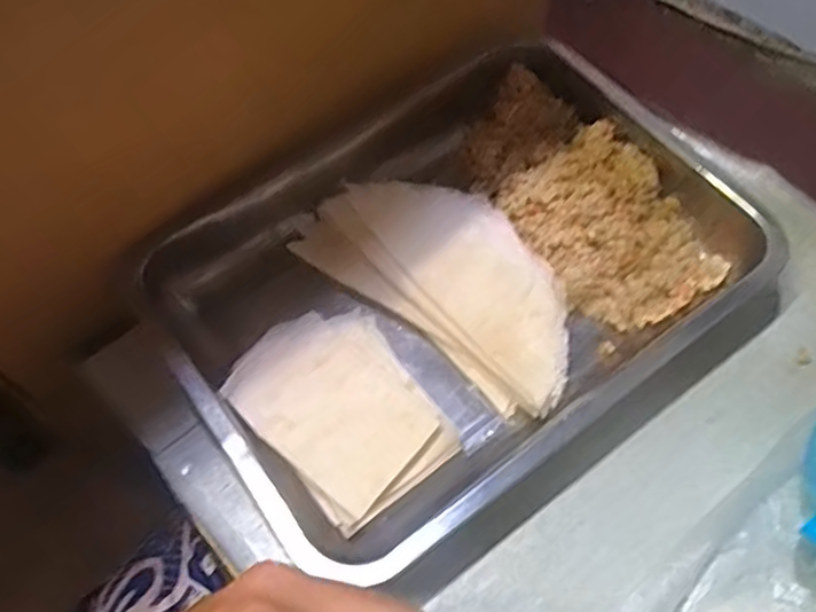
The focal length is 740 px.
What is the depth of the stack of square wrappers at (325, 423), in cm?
43.7
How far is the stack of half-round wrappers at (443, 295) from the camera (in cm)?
48.3
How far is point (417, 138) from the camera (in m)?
0.453
